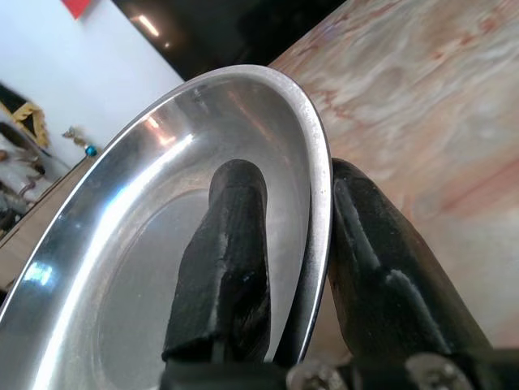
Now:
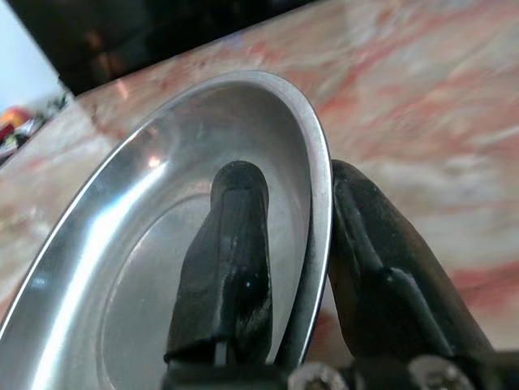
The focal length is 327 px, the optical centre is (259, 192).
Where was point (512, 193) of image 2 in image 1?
out of view
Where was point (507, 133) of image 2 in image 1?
out of view
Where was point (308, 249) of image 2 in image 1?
on the gripper
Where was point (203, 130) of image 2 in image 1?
moved
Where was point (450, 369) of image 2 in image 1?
on the gripper
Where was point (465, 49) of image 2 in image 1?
out of view
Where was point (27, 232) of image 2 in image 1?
hidden
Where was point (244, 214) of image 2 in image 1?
on the gripper
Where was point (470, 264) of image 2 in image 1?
out of view
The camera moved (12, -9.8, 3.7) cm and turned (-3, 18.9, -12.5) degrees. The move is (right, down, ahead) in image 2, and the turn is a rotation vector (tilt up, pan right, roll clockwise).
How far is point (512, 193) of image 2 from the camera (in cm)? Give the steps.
Match in image 1: out of view, so can't triangulate
Depth ≈ 16.6 cm
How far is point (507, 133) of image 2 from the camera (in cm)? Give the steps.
Match in image 1: out of view, so can't triangulate
Depth ≈ 20.2 cm
